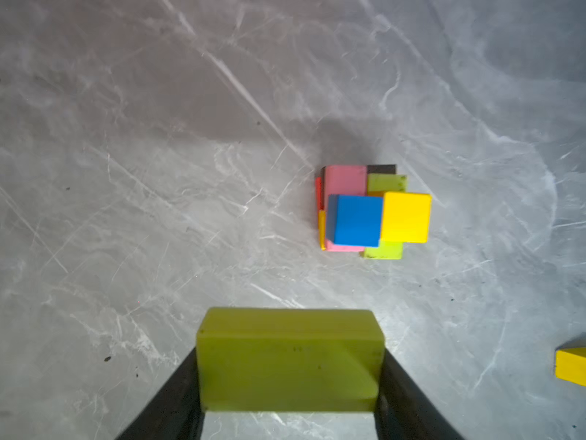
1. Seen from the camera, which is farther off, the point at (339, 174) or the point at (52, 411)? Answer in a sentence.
I think the point at (52, 411).
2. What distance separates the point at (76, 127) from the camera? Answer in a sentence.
It's about 20.9 cm away.
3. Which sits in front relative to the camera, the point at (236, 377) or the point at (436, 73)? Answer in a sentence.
It looks like the point at (236, 377) is nearer.
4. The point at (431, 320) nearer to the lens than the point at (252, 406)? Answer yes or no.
No.
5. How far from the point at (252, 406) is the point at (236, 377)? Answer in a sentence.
It comes to 1.2 cm.
